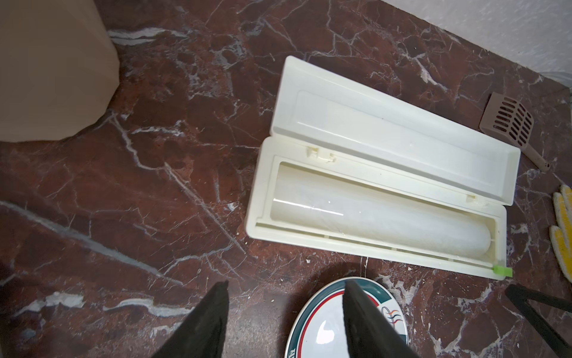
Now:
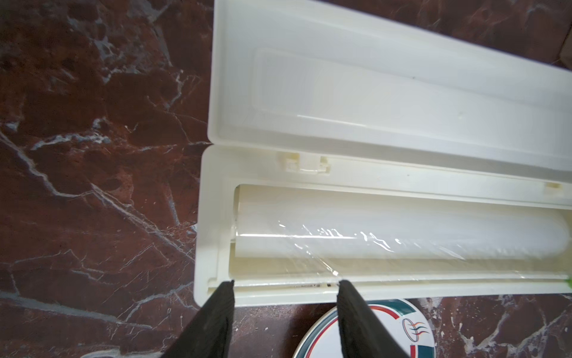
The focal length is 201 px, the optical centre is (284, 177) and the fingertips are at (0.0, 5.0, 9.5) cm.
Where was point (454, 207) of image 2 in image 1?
[409, 200]
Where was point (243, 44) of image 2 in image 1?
[293, 87]
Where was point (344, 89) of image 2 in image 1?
[344, 119]
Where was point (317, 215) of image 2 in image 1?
[326, 190]
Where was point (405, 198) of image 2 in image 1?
[379, 188]
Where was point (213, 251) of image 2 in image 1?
[262, 200]
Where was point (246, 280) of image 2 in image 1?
[280, 222]
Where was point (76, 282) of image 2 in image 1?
[134, 235]
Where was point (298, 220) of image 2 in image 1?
[313, 191]
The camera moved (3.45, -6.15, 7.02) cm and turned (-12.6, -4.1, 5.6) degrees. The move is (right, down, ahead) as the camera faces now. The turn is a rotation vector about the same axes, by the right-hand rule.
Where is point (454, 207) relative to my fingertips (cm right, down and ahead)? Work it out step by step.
In image 1: (409, 200)
Lens distortion: small
Corrected for the turn = (409, 200) rotated by (12.6, 4.1, -5.6) degrees = (430, 142)
Parallax in y = 142 - 207 = -65 px
Pixels from centre = 142 - 177 = -35 px
Depth = (focal length * move down - pixels from centre * move ahead) / parallax = (201 * (-6.15) - (-35) * 7.02) / (-65) = (-1236.15 - (-245.7)) / (-65) = -990.45 / (-65) = 15.2 cm
Right of the camera ≈ 12.9 cm
Down from the camera ≈ 2.1 cm
Offset = (right, down, depth) - fingertips = (12.9, 2.1, 15.2) - (0.0, 5.0, 9.5) = (12.9, -2.9, 5.7) cm
Between the fingers? no
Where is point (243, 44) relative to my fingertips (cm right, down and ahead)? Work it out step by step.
In image 1: (293, 87)
Lens distortion: small
Corrected for the turn = (293, 87) rotated by (12.6, 4.1, -5.6) degrees = (297, 25)
Parallax in x = 297 - 243 = 54 px
Pixels from centre = 297 - 284 = 13 px
Depth = (focal length * move right - pixels from centre * move ahead) / parallax = (201 * 3.45 - 13 * 7.02) / 54 = (693.45 - 91.26) / 54 = 602.19 / 54 = 11.2 cm
Right of the camera ≈ -2.3 cm
Down from the camera ≈ -7.1 cm
Offset = (right, down, depth) - fingertips = (-2.3, -7.1, 11.2) - (0.0, 5.0, 9.5) = (-2.3, -12.1, 1.7) cm
Between the fingers? no
